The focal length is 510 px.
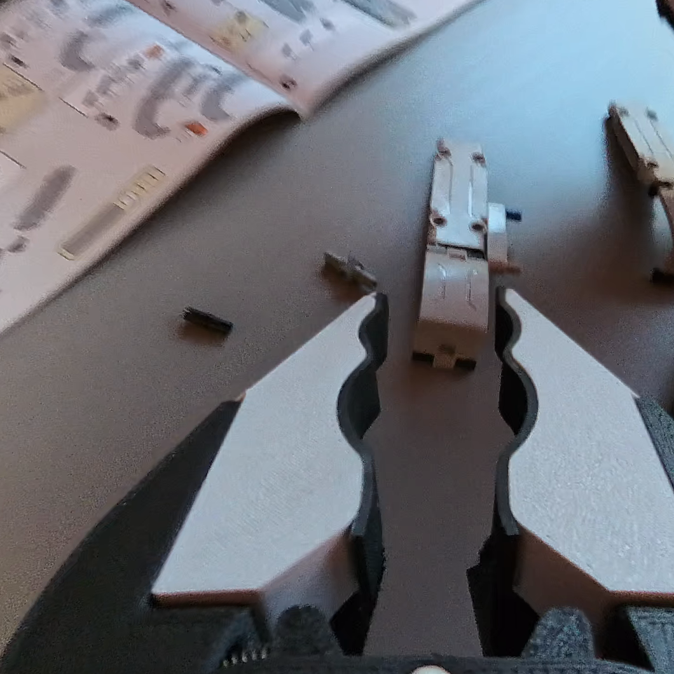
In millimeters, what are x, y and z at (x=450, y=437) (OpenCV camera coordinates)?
(42, 35, 176)

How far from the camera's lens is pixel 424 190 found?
0.764ft

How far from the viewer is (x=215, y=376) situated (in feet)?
0.631

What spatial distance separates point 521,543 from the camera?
66 mm

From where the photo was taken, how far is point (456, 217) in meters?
0.206

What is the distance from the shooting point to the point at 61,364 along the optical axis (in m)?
0.197

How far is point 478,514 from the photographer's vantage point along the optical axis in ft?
0.535

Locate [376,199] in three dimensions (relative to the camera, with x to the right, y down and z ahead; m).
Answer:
(0.021, -0.061, 0.231)

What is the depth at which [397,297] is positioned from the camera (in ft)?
0.674

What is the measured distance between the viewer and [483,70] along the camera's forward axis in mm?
275

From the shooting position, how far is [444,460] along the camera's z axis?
0.172m

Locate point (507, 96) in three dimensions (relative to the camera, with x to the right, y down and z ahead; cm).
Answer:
(9.5, -13.1, 26.5)
